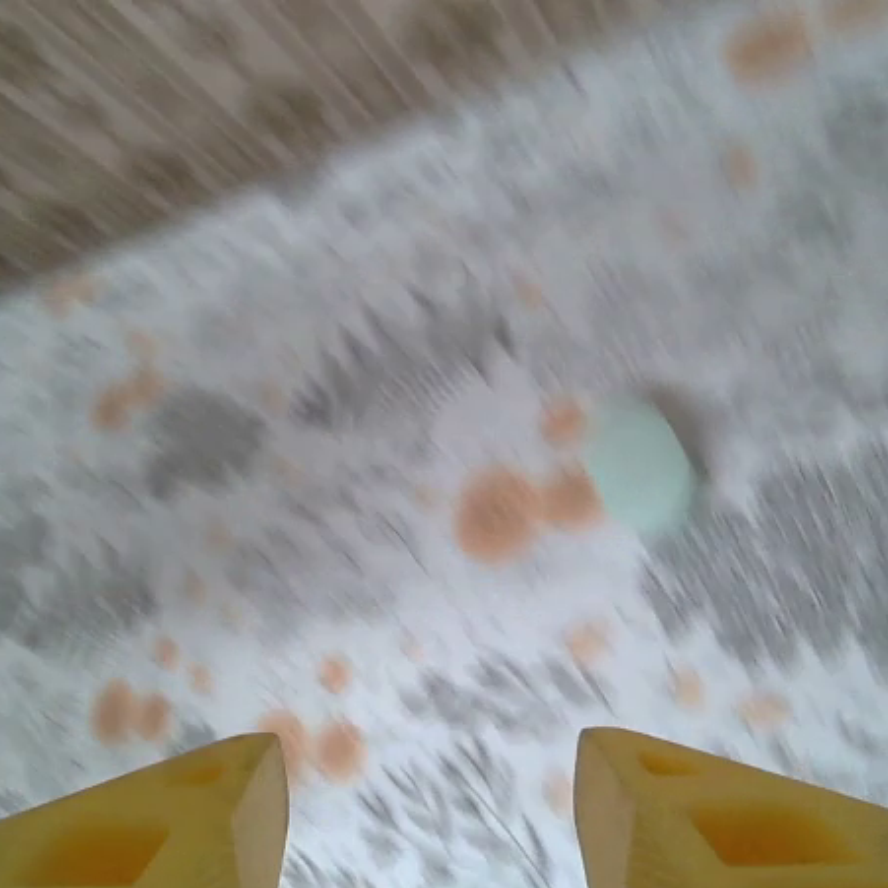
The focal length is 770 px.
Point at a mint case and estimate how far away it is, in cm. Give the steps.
Position in the image: (636, 463)
Edges: (596, 489), (680, 441)
Apparent span = √((680 − 596)² + (489 − 441)²) = 97 px
Physical span ≈ 3.9 cm
Distance = focal length × physical span ÷ apparent span = 770 × 3.9 ÷ 97 = 31.0 cm
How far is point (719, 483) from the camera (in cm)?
32.4
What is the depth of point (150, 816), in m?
0.071
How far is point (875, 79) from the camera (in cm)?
34.0
